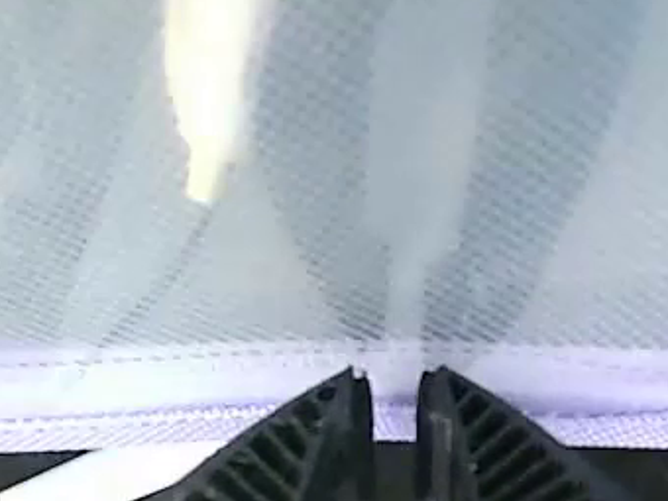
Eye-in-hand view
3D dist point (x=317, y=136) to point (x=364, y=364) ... 4.6 cm
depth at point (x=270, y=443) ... 11.9 cm
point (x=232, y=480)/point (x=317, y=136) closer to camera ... point (x=232, y=480)
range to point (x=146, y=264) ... 16.3 cm
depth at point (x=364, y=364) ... 16.4 cm
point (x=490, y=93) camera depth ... 13.0 cm
